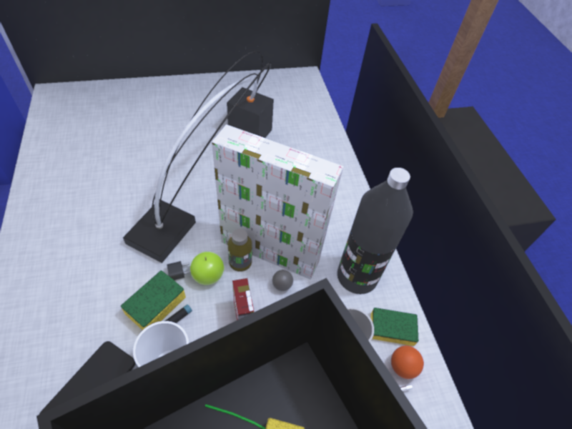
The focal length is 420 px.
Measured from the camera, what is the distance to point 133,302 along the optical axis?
76.8 centimetres

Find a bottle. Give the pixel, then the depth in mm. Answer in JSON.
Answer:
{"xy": [375, 233], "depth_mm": 685}

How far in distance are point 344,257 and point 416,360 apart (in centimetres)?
22.1

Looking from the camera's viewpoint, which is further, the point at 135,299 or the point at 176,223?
the point at 176,223

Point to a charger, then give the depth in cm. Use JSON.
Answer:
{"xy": [176, 270], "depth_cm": 83.0}

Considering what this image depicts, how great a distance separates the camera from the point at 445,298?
3.449ft

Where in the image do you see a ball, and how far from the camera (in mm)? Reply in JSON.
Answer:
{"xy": [407, 362], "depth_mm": 719}

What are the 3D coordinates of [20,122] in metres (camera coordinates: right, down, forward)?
(-1.350, -0.467, 2.120)

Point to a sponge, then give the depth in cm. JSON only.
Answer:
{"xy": [395, 327], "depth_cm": 78.7}

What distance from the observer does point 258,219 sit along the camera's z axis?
77.8 centimetres

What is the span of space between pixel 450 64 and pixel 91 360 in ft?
5.581

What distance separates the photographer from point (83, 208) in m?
0.933

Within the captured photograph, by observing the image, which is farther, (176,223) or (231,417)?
(176,223)

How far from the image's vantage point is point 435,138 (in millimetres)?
1005

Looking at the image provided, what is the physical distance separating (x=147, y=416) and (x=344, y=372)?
0.312m

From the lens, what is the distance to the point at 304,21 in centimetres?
120.1

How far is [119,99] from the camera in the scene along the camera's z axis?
1166 mm

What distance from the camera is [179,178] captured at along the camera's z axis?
100.6 cm

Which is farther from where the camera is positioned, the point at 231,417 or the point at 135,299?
the point at 135,299

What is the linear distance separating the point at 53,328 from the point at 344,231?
24.05 inches

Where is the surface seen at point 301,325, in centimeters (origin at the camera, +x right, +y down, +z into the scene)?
(2.5, 18.3, 68.8)
